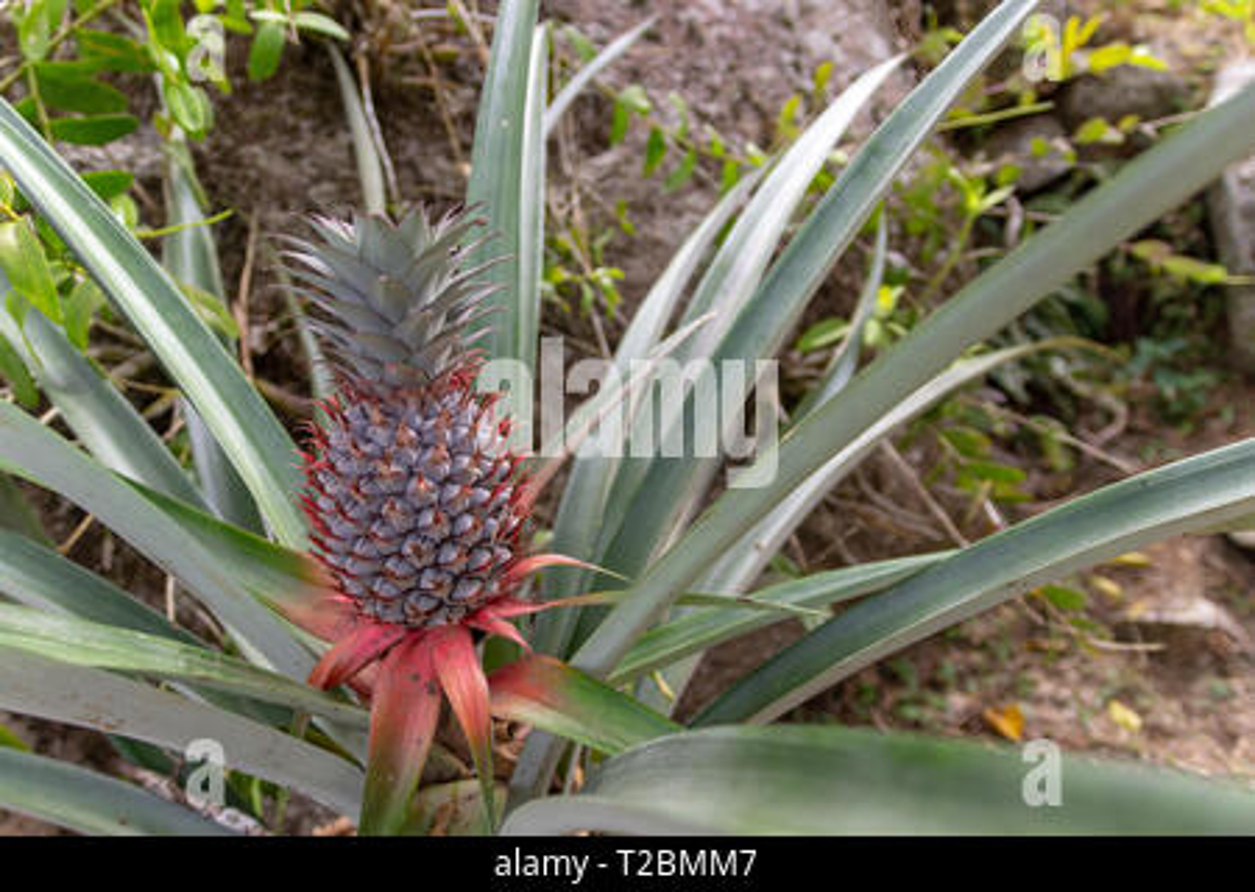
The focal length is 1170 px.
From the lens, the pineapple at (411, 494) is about 45.0 centimetres away.
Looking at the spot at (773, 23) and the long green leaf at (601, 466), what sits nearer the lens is the long green leaf at (601, 466).
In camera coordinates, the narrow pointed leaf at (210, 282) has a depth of 61.8 centimetres.
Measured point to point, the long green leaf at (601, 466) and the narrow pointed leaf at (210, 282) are 24.2 centimetres apart.
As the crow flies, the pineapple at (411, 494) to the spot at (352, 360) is 5.7 centimetres.
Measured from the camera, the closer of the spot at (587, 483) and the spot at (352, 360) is the spot at (352, 360).
